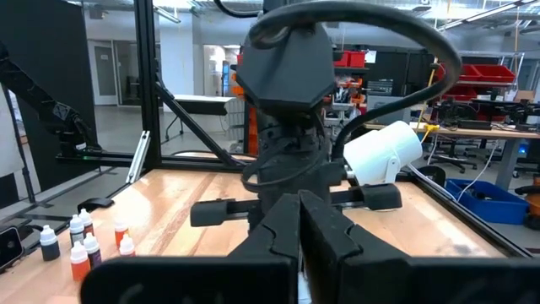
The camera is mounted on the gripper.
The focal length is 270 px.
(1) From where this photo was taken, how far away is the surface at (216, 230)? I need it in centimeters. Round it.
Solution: 48 cm
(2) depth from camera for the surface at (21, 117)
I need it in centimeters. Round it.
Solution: 216 cm
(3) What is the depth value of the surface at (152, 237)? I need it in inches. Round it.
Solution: 18 in
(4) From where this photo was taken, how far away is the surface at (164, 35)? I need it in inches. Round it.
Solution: 179 in
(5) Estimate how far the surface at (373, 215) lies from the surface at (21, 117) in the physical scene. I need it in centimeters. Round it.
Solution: 275 cm
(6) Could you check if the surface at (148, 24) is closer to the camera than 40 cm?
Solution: nope
